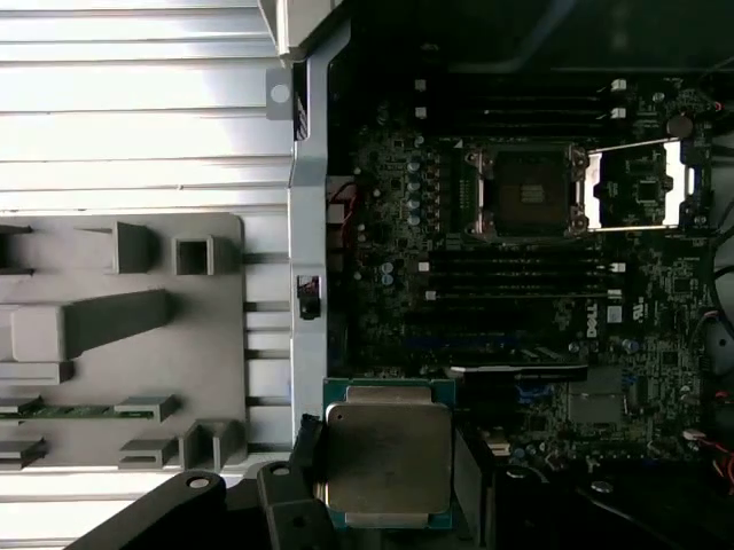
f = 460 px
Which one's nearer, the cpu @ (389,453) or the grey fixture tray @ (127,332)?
The cpu
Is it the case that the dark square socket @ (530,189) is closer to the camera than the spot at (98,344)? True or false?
False
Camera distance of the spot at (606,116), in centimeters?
34.7 centimeters
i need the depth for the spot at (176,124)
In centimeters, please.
36.6 centimeters
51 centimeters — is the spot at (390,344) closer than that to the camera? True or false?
True
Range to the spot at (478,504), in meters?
0.113 meters
